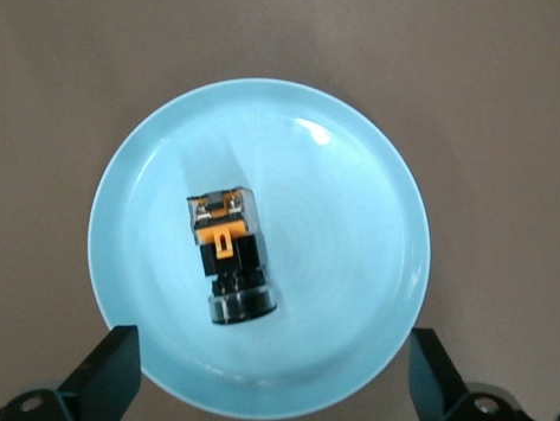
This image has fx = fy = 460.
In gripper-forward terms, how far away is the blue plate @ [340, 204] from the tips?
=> Around 0.098 m.
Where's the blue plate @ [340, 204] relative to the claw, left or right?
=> Right.
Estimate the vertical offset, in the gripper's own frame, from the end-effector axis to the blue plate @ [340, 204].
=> Up: 0.040 m.
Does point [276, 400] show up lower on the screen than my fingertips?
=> Yes.
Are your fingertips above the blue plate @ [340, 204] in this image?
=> No.
